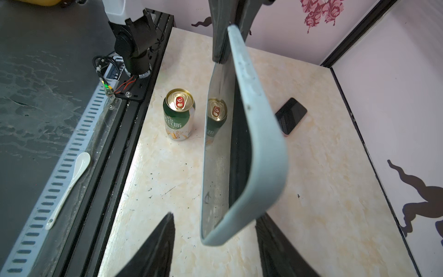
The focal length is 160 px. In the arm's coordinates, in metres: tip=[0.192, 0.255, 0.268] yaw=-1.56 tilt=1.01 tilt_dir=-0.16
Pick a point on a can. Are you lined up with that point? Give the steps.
Can: at (178, 112)
Spot straight below the gripper: (217, 222)
Gap right in the image ≈ -0.036 m
Gap up in the image ≈ 0.177 m
Image right, in the arm's axes = (cos(yaw), sin(yaw)) = (cos(-1.56), sin(-1.56)) = (0.011, -1.000)
Image up, in the arm's axes = (-sin(yaw), cos(yaw)) = (1.000, 0.011)
Move = gap right × image right + gap up × image up = -0.036 × (0.011, -1.000) + 0.177 × (1.000, 0.011) = (0.177, 0.038) m
New position = tip + move = (0.192, 0.255) + (0.177, 0.038) = (0.369, 0.293) m
Length of the move = √(0.177² + 0.038²) = 0.181 m
Lined up (within 0.02 m)? 0.181 ≥ 0.02, so no
